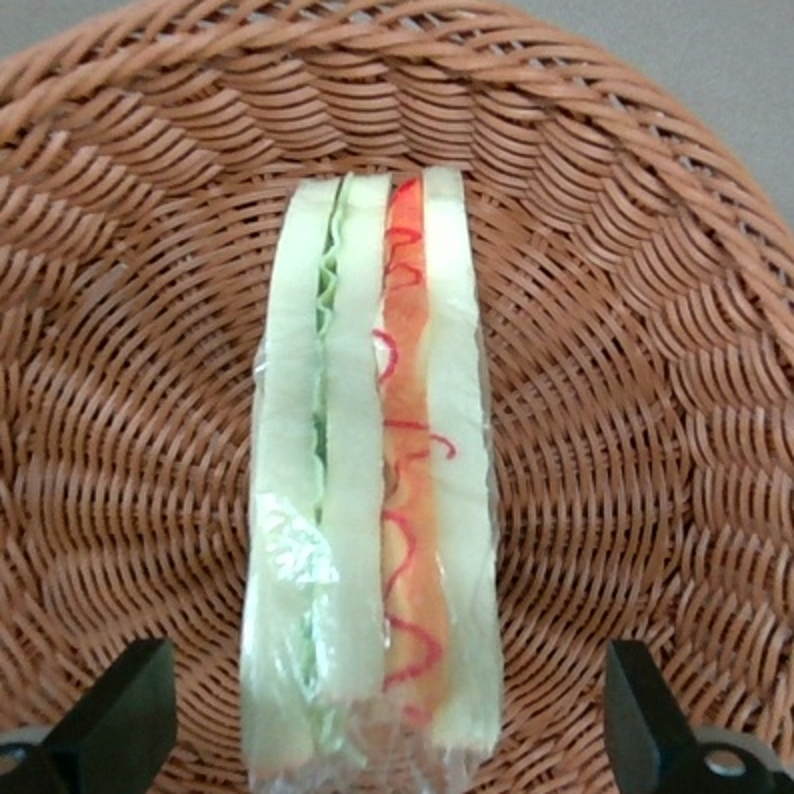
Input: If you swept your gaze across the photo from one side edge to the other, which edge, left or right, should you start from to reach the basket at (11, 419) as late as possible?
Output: Right
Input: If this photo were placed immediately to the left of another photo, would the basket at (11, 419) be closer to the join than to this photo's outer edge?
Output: No
